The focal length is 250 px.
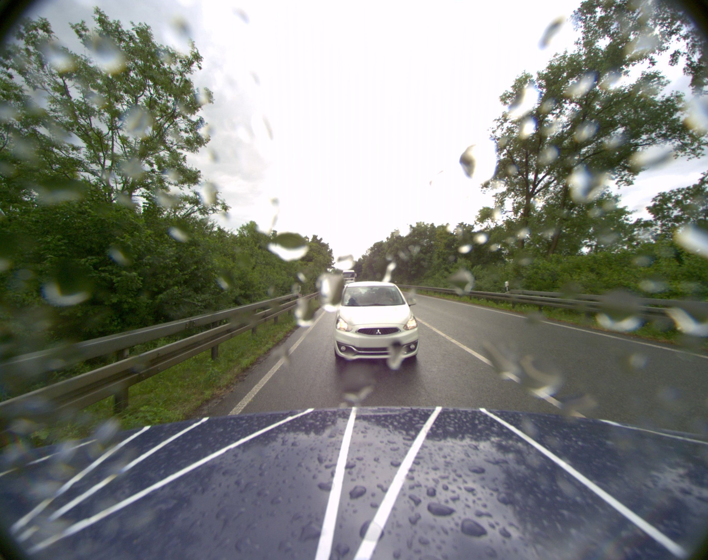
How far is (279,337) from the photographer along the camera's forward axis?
7.01m

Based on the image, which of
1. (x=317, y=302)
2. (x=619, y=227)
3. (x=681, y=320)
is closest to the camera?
(x=681, y=320)

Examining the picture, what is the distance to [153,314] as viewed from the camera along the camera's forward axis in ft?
19.9

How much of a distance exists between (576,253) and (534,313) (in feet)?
71.0

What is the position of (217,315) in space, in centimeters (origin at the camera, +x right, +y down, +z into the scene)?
(-417, 99, 753)

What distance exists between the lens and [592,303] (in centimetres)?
775

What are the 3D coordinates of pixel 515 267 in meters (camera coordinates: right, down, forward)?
(9.52, -0.91, 14.82)

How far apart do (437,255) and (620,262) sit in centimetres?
2263

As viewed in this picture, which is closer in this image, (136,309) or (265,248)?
(136,309)

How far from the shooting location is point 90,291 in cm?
471

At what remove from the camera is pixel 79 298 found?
484 cm

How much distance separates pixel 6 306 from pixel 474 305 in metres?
15.5

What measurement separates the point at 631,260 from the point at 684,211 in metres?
22.5

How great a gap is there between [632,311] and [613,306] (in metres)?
0.65

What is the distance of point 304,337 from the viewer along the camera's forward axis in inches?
293

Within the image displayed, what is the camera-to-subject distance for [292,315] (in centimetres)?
1106

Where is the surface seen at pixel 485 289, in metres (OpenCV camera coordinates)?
(8.50, 0.45, 16.20)

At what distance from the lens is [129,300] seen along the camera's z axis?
17.0 feet

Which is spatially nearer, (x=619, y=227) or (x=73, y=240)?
(x=73, y=240)

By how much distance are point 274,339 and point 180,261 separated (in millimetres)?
3175

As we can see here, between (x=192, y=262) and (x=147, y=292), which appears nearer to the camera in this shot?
(x=147, y=292)

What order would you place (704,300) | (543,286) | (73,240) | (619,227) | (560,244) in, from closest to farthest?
(73,240) < (704,300) < (543,286) < (619,227) < (560,244)

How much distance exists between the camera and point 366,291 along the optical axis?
602 centimetres
